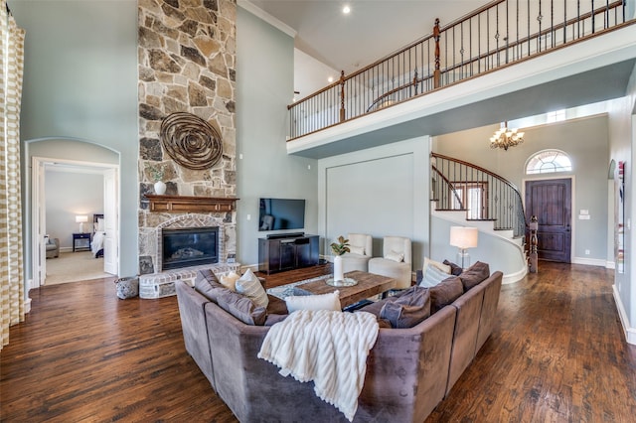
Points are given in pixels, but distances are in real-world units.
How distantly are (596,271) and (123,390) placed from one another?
8.66m

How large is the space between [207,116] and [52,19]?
237cm

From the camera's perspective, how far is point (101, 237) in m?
7.54

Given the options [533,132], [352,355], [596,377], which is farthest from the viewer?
[533,132]

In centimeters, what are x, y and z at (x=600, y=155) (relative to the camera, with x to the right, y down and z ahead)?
(680, -135, 652)

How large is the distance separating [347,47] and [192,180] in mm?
5143

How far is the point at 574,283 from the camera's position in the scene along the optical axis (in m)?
5.12

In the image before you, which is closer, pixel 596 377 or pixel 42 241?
pixel 596 377

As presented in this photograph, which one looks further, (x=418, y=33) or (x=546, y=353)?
(x=418, y=33)

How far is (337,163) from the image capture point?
7.02 m

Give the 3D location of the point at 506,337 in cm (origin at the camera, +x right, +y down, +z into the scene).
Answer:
(211, 141, 303)

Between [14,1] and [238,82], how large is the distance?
327 centimetres

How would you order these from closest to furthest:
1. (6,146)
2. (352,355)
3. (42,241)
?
(352,355) → (6,146) → (42,241)

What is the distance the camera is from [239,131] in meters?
5.93

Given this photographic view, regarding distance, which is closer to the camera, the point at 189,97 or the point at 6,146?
the point at 6,146

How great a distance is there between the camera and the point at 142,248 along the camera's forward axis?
455 centimetres

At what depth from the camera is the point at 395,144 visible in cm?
582

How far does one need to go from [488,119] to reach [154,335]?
5.57m

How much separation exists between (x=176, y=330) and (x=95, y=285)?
2.92 m

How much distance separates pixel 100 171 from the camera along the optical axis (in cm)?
655

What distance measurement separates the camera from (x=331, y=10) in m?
5.77

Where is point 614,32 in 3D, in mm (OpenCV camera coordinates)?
(2909, -1759, 2656)

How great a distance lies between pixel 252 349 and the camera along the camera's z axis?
1564mm
